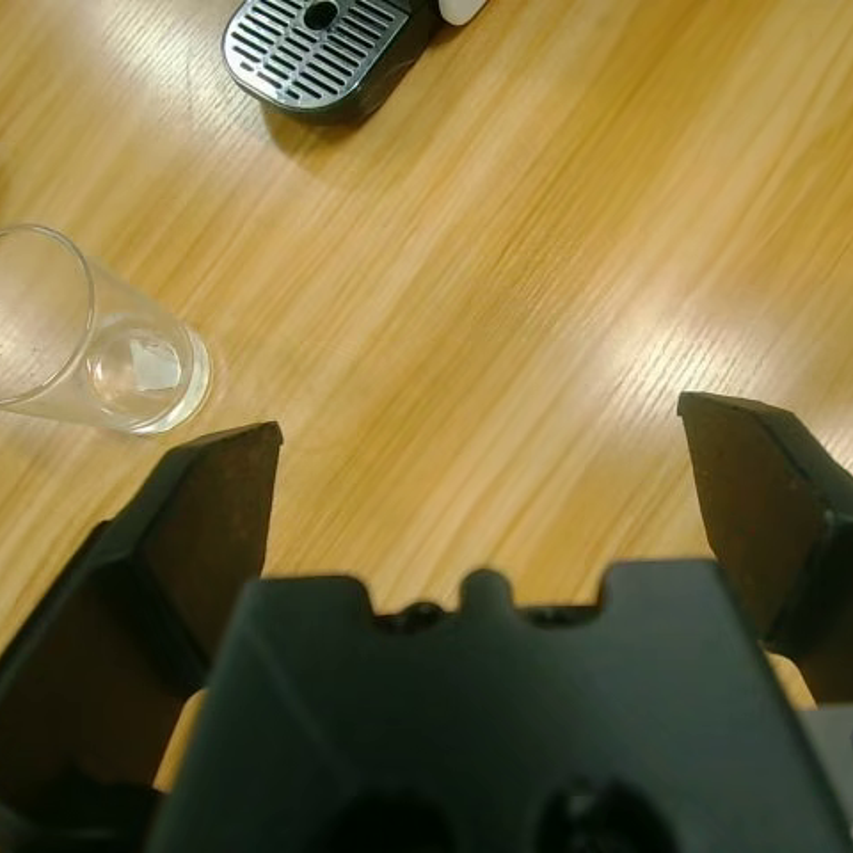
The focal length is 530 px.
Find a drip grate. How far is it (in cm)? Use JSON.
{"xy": [315, 43], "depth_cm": 26.4}
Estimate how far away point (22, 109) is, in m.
0.301
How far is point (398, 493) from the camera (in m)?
0.263
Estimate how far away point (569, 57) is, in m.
0.283
